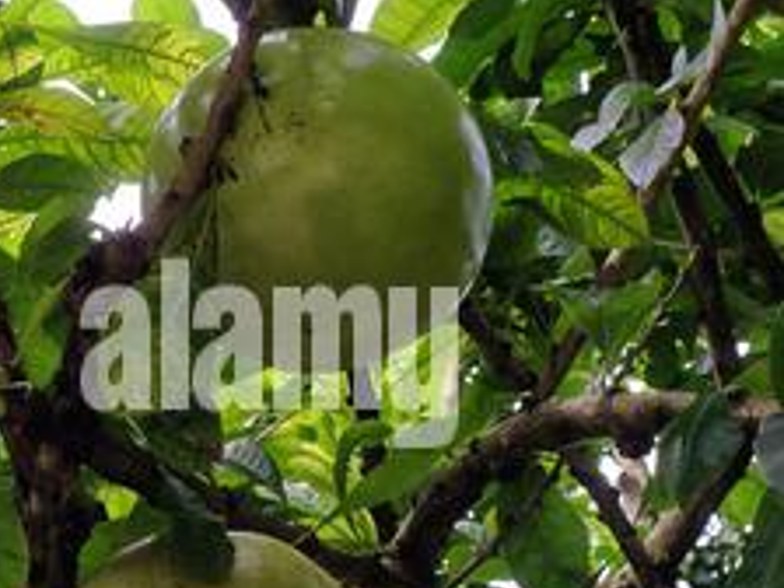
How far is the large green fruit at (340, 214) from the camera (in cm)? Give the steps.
Edge pixels: (143, 194), (495, 194)
True span ≈ 17.7 cm
Span in the image = 495 - 143 = 352 px
Focal length ≈ 1910 px
Depth = focal length × true span / span in the image = 1910 × 17.7 / 352 = 96.0 cm
